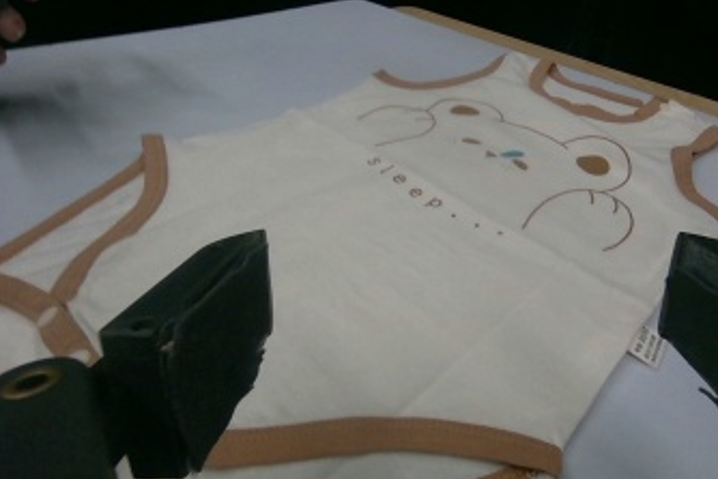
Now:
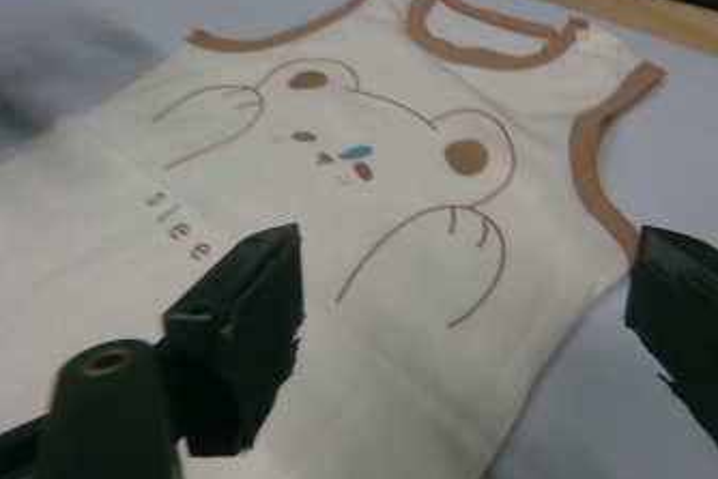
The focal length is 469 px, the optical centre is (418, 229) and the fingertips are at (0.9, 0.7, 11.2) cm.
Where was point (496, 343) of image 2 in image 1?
[638, 261]
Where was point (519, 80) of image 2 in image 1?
[622, 128]
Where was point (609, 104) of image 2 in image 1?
[693, 145]
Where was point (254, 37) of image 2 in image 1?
[420, 81]
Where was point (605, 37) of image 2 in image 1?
[681, 109]
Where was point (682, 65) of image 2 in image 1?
out of view
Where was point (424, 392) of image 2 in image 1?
[596, 279]
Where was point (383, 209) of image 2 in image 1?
[540, 186]
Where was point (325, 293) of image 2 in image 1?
[514, 223]
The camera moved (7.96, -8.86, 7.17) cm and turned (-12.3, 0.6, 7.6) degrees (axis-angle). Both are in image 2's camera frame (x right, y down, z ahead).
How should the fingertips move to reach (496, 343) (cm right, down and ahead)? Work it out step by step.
In image 1: (638, 261)
Lens distortion: small
With the camera's turn undone = (638, 261) rotated by (12.3, -0.6, -7.6) degrees = (631, 131)
Disparity in y = 131 - 343 = -212 px
Pixels from centre = 131 - 229 = -98 px
Depth = (focal length * move down - pixels from centre * move ahead) / disparity = (469 * (-8.86) - (-98) * 7.17) / (-212) = (-4155.34 - (-702.66)) / (-212) = -3452.68 / (-212) = 16.3 cm
Right of the camera = (x - centre x) * depth / focal length = (496 - 418) * 16.3 / 469 = 2.7 cm
Down from the camera = (y - centre y) * depth / focal length = (343 - 229) * 16.3 / 469 = 4.0 cm
Offset = (right, down, depth) - fingertips = (2.7, 4.0, 16.3) - (0.9, 0.7, 11.2) = (1.8, 3.3, 5.1) cm
Between the fingers? no
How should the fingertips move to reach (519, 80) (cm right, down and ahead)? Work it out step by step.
In image 1: (622, 128)
Lens distortion: small
With the camera's turn undone = (622, 128) rotated by (12.3, -0.6, -7.6) degrees = (609, -12)
Disparity in y = -12 - 80 = -92 px
Pixels from centre = -12 - 229 = -241 px
Depth = (focal length * move down - pixels from centre * move ahead) / disparity = (469 * (-8.86) - (-241) * 7.17) / (-92) = (-4155.34 - (-1727.97)) / (-92) = -2427.37 / (-92) = 26.4 cm
Right of the camera = (x - centre x) * depth / focal length = (519 - 418) * 26.4 / 469 = 5.7 cm
Down from the camera = (y - centre y) * depth / focal length = (80 - 229) * 26.4 / 469 = -8.4 cm
Offset = (right, down, depth) - fingertips = (5.7, -8.4, 26.4) - (0.9, 0.7, 11.2) = (4.8, -9.1, 15.2) cm
Between the fingers? no
